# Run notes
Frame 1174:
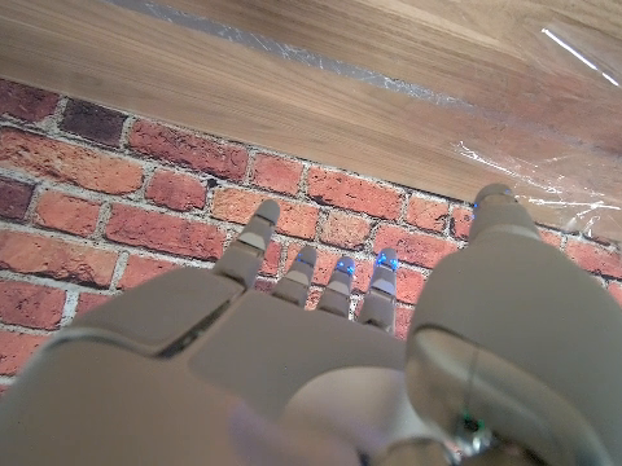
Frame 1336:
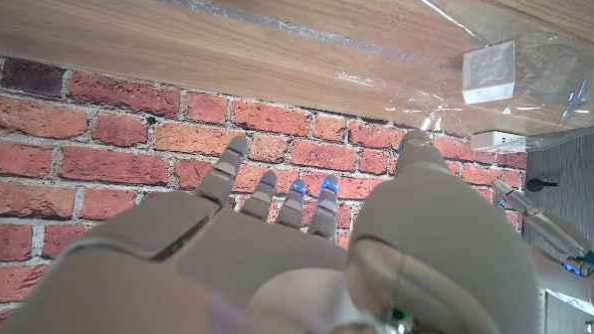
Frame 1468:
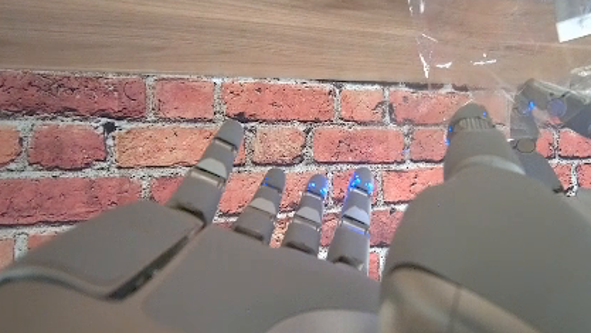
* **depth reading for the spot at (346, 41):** 415 mm
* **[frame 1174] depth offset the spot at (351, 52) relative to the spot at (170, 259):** -265 mm
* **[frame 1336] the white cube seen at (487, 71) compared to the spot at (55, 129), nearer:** the white cube seen at (487, 71)
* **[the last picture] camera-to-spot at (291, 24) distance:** 374 mm
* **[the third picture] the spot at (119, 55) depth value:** 437 mm
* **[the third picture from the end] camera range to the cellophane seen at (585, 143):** 283 mm
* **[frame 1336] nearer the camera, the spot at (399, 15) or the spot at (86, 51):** the spot at (399, 15)
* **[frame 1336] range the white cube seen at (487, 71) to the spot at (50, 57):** 697 mm
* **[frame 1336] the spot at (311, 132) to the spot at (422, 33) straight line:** 326 mm
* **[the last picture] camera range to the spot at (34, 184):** 472 mm
